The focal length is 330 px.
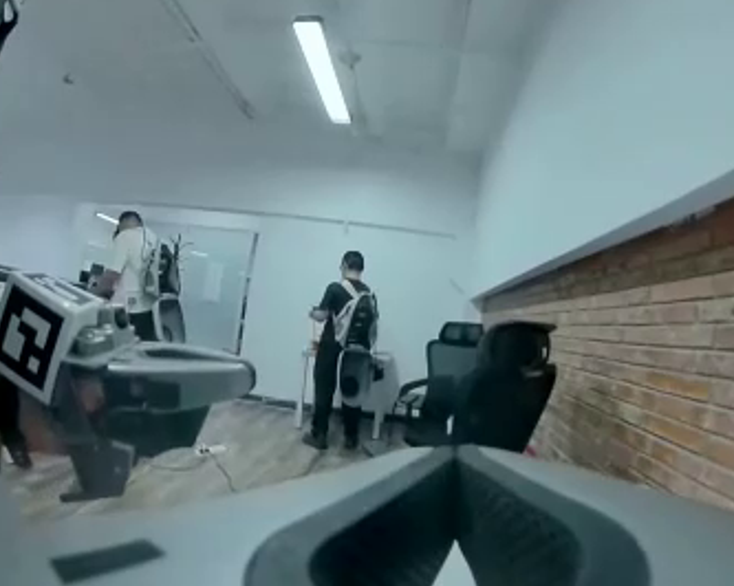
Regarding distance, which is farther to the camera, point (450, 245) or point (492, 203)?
point (450, 245)

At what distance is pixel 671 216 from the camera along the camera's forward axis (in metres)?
0.556

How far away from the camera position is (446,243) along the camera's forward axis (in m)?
3.383

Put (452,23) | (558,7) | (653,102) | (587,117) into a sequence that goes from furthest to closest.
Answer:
1. (452,23)
2. (558,7)
3. (587,117)
4. (653,102)

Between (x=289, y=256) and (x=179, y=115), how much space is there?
99.87 inches

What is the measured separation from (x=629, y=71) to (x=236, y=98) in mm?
3893

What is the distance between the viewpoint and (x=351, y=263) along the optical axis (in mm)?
2824

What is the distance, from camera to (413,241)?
11.310ft

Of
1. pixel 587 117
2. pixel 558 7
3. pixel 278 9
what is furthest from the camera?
pixel 278 9

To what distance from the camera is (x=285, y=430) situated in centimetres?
290.4

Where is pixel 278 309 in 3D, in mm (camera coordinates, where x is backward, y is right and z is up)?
(-3638, -947, -177)

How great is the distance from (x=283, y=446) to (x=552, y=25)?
130.92 inches

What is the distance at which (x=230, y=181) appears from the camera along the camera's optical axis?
12.668ft

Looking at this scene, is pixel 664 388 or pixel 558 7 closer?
pixel 664 388

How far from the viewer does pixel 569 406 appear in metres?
1.081

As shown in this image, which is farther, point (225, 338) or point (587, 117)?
point (225, 338)

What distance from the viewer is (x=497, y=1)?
1535 millimetres

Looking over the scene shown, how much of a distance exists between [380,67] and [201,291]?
3075 millimetres

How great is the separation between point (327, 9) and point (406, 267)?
2.417m

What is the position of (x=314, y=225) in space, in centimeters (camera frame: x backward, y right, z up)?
(-365.2, -58.5, 72.5)

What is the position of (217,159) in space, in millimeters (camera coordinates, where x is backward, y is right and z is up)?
(-3912, -1875, 1587)

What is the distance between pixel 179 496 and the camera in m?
1.620

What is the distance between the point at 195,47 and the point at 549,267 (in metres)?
3.638
